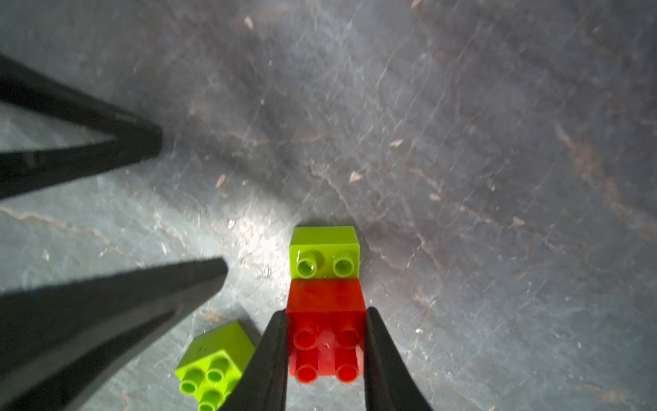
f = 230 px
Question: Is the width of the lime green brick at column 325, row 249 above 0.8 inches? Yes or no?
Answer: yes

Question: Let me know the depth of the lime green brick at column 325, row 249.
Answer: 4.1 inches

